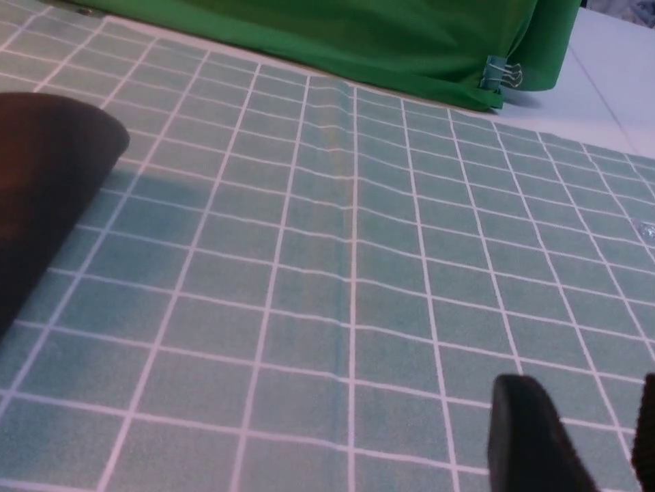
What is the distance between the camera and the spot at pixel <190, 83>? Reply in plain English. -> Looking through the camera, the spot at pixel <190, 83> is about 58.7cm away.
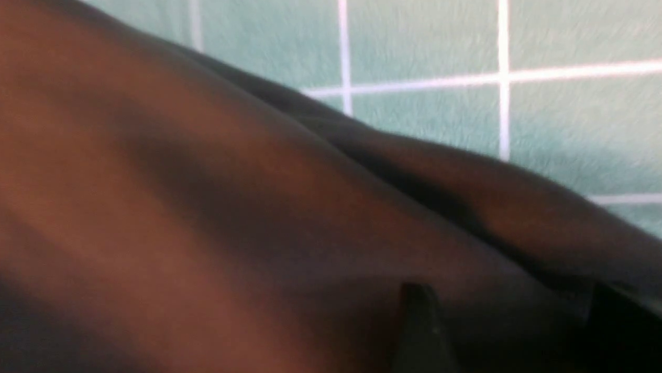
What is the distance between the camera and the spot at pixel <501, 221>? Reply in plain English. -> Looking through the camera, the spot at pixel <501, 221> is about 13.1cm away.
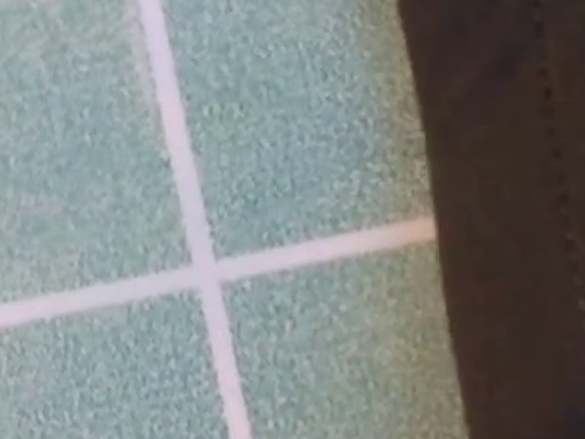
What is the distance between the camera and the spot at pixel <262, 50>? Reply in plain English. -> Looking through the camera, the spot at pixel <262, 50> is about 16.3cm away.
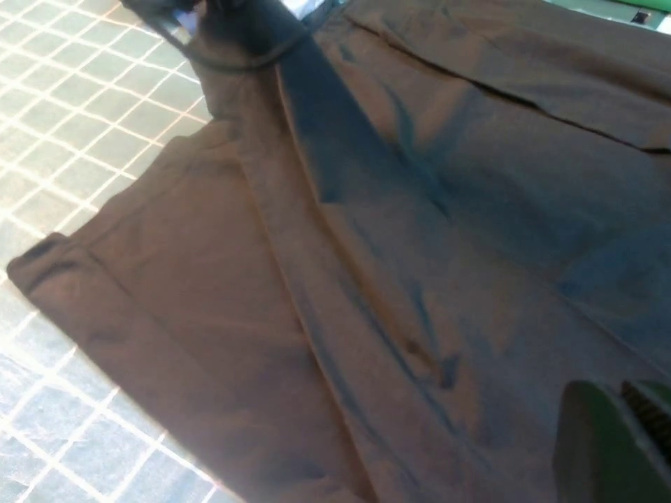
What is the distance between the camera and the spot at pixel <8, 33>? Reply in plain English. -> Looking through the camera, the spot at pixel <8, 33> is about 71.8cm away.
